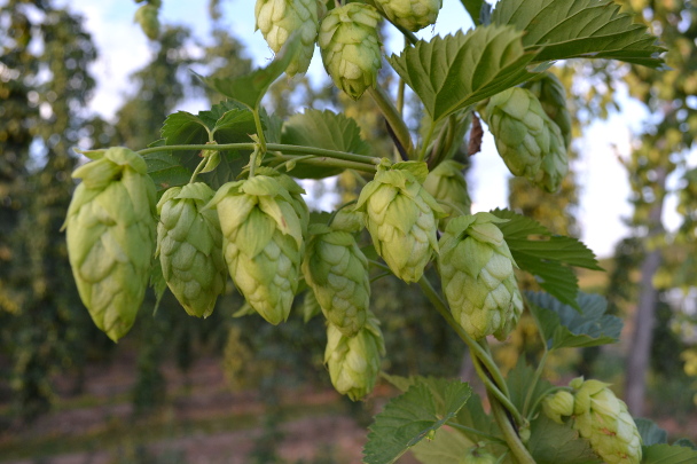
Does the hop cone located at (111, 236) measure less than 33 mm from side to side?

yes

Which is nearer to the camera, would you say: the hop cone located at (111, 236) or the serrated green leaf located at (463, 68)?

The closer one is the hop cone.

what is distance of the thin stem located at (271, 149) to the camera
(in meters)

That's 0.246 m.

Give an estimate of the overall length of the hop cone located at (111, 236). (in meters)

Around 0.045 m, longest side.

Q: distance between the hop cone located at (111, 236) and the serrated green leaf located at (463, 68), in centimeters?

It comes to 10.8 cm.

